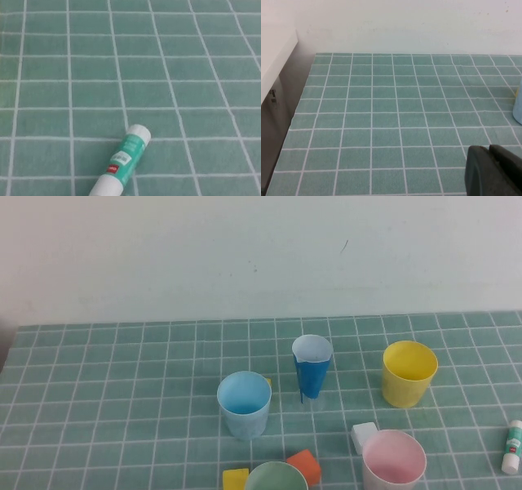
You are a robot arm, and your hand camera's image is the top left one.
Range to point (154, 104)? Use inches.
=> 19 inches
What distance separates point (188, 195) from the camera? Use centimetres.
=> 41 centimetres
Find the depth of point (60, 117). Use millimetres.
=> 453 millimetres
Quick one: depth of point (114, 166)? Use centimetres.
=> 40 centimetres
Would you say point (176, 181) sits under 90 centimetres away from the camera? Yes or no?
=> yes
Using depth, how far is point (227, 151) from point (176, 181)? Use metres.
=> 0.06 metres
